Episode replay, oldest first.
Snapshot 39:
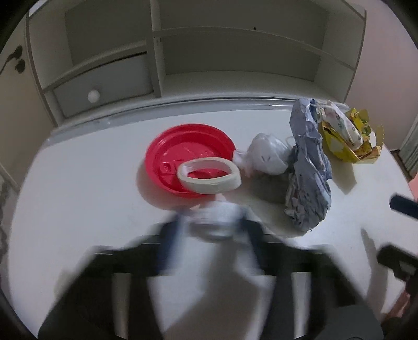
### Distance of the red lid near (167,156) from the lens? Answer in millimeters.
Around 152 mm.

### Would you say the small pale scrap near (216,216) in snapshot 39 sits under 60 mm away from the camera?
nope

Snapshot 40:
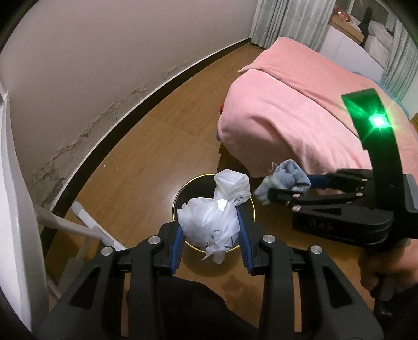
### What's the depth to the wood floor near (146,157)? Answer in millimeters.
777 mm.

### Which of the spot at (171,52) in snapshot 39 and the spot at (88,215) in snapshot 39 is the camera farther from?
The spot at (171,52) in snapshot 39, I'd say.

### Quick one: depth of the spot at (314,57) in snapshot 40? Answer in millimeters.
928 mm or so.

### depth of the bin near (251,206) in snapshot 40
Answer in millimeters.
Maybe 461 mm.

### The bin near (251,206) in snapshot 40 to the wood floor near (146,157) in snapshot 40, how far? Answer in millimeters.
Around 571 mm.

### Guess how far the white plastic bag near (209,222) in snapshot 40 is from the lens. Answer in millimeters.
106 mm.

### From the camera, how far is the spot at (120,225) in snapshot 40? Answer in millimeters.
I'd estimate 598 mm.

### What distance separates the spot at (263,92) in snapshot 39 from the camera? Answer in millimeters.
I'd say 281 mm.

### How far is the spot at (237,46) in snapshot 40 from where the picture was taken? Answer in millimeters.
It's roughly 1712 mm from the lens.

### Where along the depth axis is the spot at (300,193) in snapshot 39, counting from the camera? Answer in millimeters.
Maybe 104 mm.

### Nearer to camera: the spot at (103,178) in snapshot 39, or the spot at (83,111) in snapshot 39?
The spot at (103,178) in snapshot 39.

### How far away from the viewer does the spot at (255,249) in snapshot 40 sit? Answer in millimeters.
Close to 75 mm.

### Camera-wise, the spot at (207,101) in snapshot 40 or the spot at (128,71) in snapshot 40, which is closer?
Should be the spot at (128,71) in snapshot 40.

